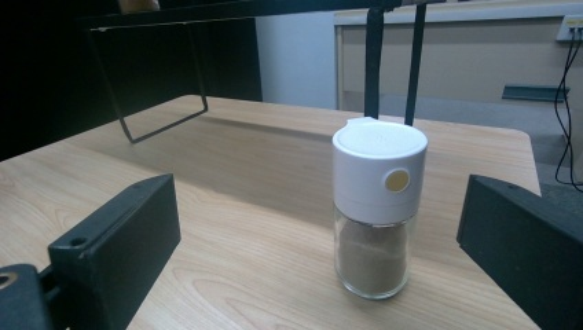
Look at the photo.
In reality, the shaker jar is 6.5 cm wide.
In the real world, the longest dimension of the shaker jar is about 16.7 cm.
